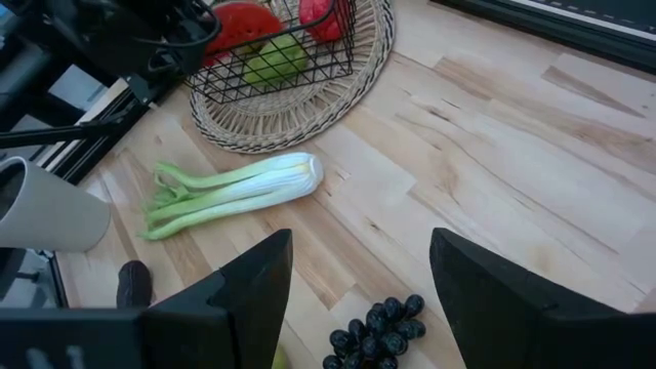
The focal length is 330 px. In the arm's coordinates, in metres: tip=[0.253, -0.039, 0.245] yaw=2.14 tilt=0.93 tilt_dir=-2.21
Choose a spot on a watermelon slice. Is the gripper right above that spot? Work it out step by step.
Watermelon slice: pixel (249, 22)
Where the gripper would land: (460, 319)
Gap right in the picture: about -0.198 m
Gap up in the picture: about 0.376 m
Picture right, in the arm's axes = (cos(yaw), sin(yaw)) = (cos(2.14), sin(2.14)) = (-0.539, 0.842)
Picture up, in the arm's axes = (-sin(yaw), cos(yaw)) = (-0.842, -0.539)
Move = gap right * picture right + gap up * picture up = -0.198 * (-0.539, 0.842) + 0.376 * (-0.842, -0.539) = (-0.210, -0.369) m
New position = tip + move = (0.253, -0.039) + (-0.210, -0.369) = (0.043, -0.408) m
Length of the move = sqrt((-0.210)^2 + (-0.369)^2) = 0.425 m
Lined up (within 0.02 m)? 0.425 >= 0.02, so no
